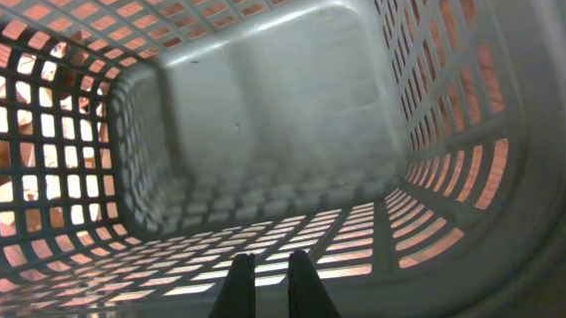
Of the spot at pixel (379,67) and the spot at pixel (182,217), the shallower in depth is the spot at pixel (379,67).
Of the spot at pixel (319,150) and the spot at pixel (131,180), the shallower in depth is the spot at pixel (319,150).
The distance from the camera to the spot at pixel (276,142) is 36.4 cm.
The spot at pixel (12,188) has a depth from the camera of 30.7 cm.
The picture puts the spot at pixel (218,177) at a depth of 38.3 cm.
